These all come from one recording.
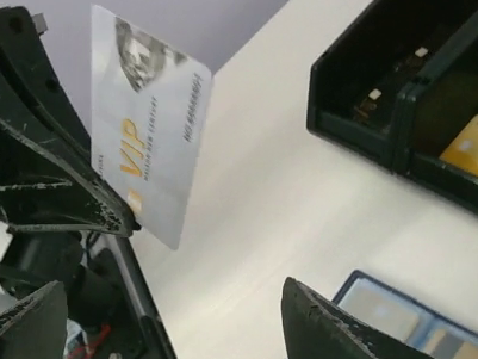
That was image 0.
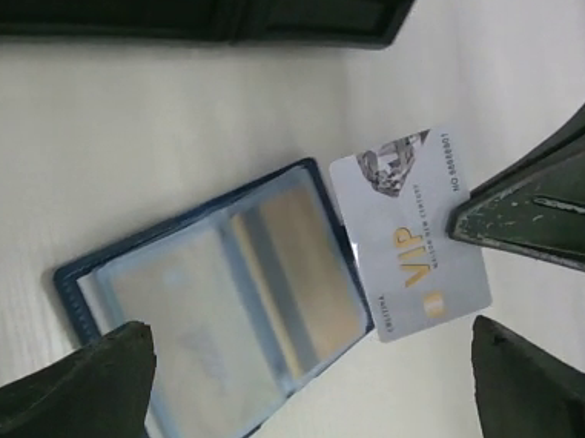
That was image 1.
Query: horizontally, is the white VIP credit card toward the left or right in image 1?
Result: right
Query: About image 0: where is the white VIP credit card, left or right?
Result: left
